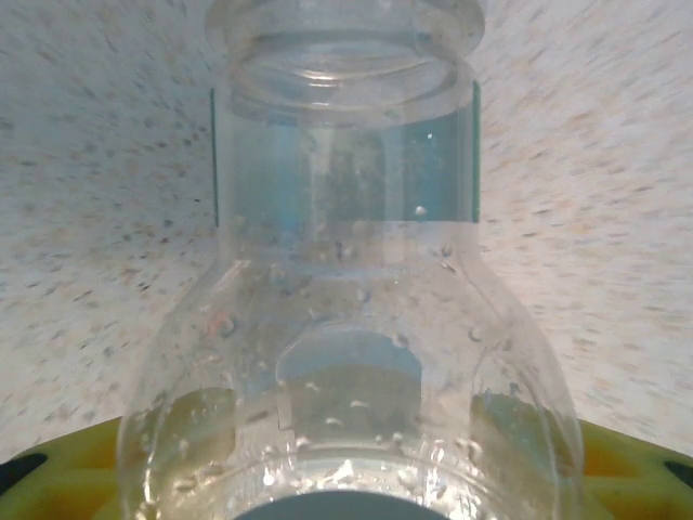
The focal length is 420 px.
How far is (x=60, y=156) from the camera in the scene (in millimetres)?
164

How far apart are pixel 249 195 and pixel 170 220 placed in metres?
0.032

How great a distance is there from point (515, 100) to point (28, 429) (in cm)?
23.4

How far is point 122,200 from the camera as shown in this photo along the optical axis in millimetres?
165

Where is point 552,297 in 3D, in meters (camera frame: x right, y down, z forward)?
(0.085, 0.016, 0.173)

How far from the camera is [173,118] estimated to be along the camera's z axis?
16.6 centimetres

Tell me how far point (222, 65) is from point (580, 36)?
150mm

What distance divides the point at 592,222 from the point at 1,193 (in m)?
0.238

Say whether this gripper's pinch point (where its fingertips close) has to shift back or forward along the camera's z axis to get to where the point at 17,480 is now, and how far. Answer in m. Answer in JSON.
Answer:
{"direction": "back", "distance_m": 0.036}

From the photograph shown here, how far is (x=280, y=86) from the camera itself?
0.560ft

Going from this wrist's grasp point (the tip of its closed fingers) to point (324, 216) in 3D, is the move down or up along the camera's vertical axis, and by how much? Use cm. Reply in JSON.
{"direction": "up", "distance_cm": 5.2}

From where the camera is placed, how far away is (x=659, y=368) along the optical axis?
0.175 m

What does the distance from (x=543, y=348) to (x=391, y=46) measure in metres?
0.138

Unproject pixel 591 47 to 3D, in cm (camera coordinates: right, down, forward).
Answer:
(10.4, -9.0, 17.7)

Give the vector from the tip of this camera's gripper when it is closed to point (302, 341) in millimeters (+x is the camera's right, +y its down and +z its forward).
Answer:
(-18, -3, 68)

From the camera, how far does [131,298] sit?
0.164 meters

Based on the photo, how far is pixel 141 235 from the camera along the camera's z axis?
165 mm

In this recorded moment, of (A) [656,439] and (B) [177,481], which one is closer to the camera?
(B) [177,481]

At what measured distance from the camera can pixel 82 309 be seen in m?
0.163

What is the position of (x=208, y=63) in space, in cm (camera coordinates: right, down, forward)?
(-5.5, -7.9, 16.8)

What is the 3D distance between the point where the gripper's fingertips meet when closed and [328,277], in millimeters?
80

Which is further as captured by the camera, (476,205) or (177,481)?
(476,205)

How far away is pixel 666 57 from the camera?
17.9 centimetres

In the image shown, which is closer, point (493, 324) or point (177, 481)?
point (177, 481)

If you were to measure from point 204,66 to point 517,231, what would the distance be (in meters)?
0.143
